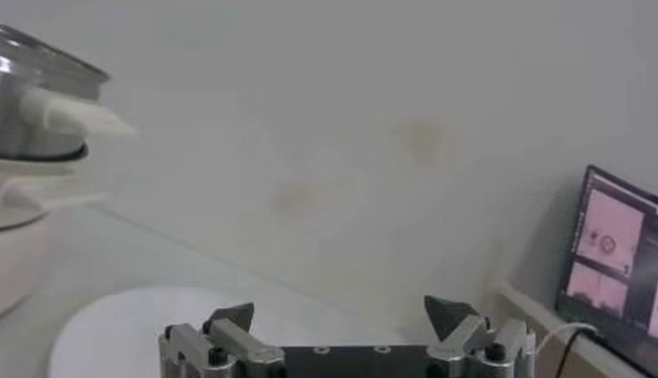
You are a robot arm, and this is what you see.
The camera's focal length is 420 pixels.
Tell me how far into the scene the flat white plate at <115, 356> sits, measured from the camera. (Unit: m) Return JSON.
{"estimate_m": 0.34}
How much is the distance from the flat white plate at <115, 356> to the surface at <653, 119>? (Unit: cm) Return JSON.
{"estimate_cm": 91}
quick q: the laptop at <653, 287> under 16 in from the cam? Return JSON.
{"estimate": false}
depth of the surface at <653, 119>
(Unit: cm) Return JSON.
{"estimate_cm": 76}
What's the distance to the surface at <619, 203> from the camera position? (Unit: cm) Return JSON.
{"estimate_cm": 73}
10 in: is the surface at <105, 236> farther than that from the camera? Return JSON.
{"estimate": true}
